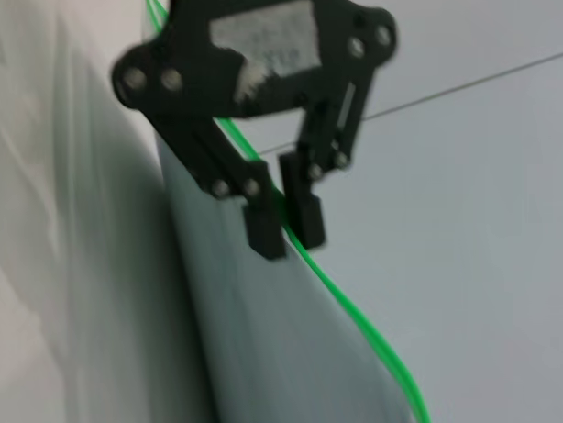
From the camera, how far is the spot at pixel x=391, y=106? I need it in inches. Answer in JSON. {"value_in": 21.9}
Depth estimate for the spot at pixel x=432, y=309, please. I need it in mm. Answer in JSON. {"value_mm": 483}
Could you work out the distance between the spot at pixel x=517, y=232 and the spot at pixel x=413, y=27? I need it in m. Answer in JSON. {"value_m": 0.237}
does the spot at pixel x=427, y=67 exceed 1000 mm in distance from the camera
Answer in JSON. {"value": false}
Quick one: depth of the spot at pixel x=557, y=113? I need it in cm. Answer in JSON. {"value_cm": 51.5}
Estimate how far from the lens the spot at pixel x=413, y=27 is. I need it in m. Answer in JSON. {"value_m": 0.576}
